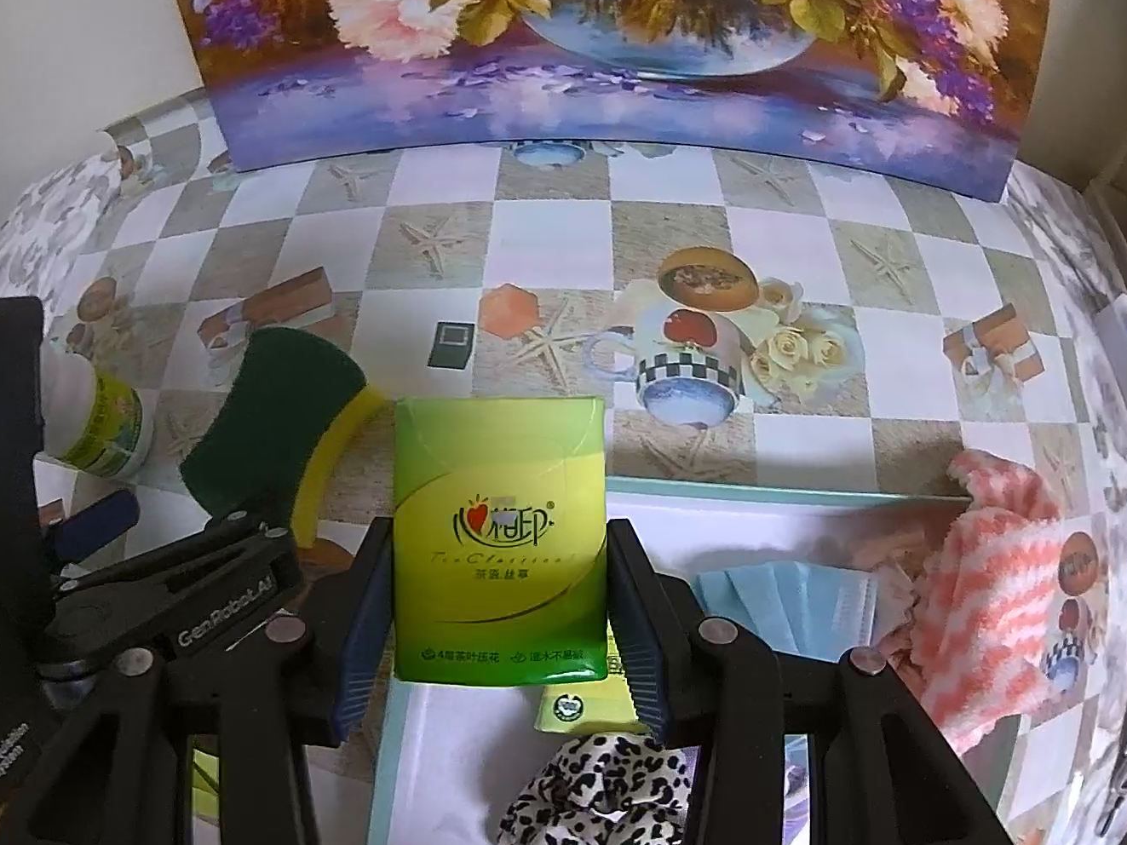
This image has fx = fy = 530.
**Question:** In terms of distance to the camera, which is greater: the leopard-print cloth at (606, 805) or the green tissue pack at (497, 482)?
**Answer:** When the leopard-print cloth at (606, 805) and the green tissue pack at (497, 482) are compared by camera distance, the farther is the leopard-print cloth.

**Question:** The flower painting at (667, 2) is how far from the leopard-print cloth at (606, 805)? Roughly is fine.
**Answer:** A string stretched from the leopard-print cloth at (606, 805) to the flower painting at (667, 2) would measure 15 in.

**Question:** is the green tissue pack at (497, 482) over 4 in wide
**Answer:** no

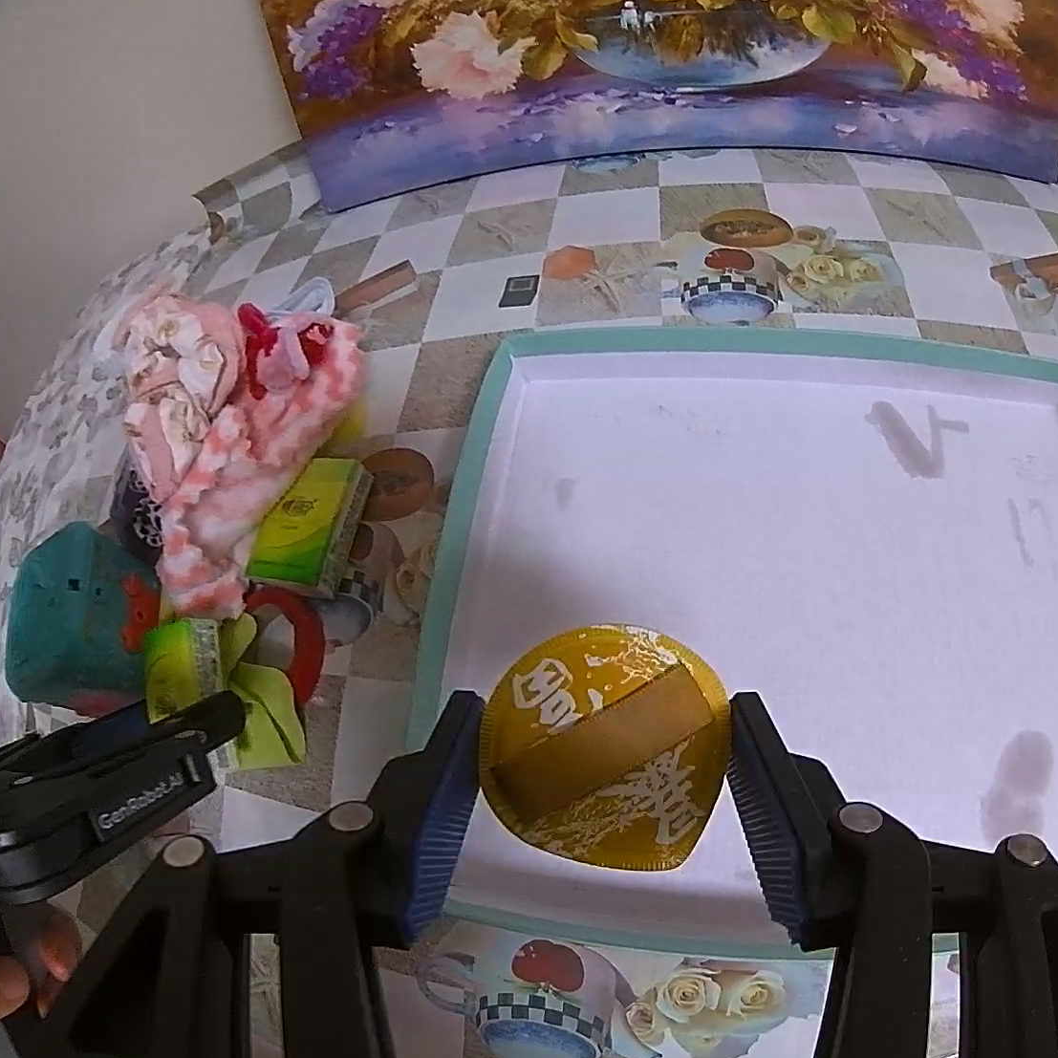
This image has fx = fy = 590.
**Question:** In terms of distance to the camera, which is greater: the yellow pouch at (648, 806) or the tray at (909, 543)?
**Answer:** When the yellow pouch at (648, 806) and the tray at (909, 543) are compared by camera distance, the farther is the tray.

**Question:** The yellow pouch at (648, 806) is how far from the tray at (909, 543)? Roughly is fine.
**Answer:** A string stretched from the tray at (909, 543) to the yellow pouch at (648, 806) would measure 6 in.

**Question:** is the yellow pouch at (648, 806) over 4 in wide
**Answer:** no

